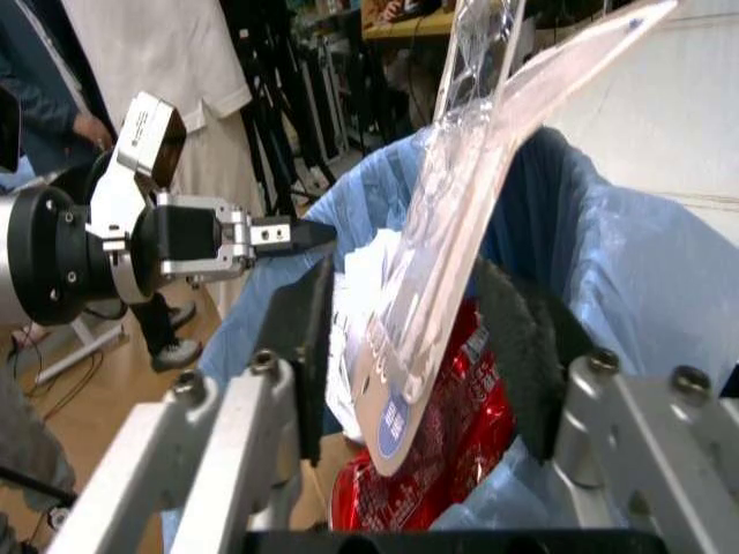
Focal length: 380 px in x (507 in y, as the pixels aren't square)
The range from the camera to the point at (x=304, y=353) is 9.1 cm.
Subtracting the depth of the point at (x=575, y=474) from that of the point at (x=49, y=382) gives 192.0 cm.
Along the camera's viewing axis, the point at (x=400, y=412) is 15.0 cm out.
The camera sees the point at (x=60, y=142) at a depth of 127.1 cm.
The point at (x=99, y=349) is at a depth of 209.7 cm.
Along the camera's viewing axis, the point at (x=656, y=180) is 30.0 cm out.
distance from the point at (x=656, y=180) to the point at (x=304, y=353) is roughly 33.6 cm
